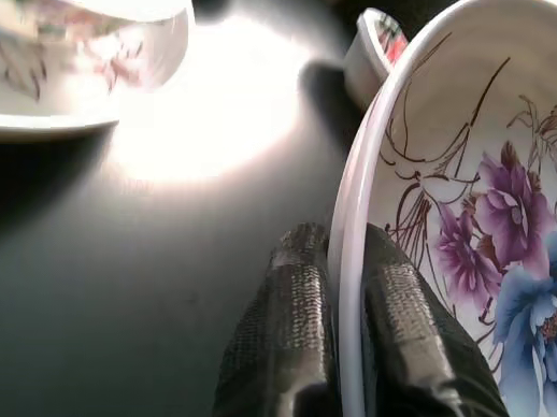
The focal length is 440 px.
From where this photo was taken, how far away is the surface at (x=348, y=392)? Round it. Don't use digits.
Three inches.
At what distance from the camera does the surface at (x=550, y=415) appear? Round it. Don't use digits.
Five inches.
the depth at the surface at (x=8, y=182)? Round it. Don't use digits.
Seven inches.
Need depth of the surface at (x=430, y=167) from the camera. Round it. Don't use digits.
Five inches.
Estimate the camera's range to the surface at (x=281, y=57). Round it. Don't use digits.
Sixteen inches.
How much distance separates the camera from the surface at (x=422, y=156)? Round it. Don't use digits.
Five inches.
